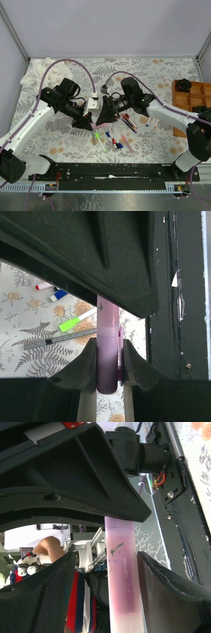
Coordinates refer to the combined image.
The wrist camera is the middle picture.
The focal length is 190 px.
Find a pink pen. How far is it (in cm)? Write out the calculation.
Location: (107, 321)
Endpoints: (96, 344), (118, 345)
Span in pixels = sqrt((118 - 96)^2 + (345 - 344)^2) = 22 px
Real span ≈ 1.4 cm
Distance = focal length * real span / span in pixels = 190 * 1.4 / 22 = 12.1 cm
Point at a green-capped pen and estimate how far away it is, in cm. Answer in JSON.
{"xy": [76, 321], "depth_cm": 32.0}
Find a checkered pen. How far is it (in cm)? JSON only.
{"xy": [59, 338], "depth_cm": 31.5}
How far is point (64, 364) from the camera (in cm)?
32.6
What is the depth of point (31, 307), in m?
0.31
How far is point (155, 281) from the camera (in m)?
0.09
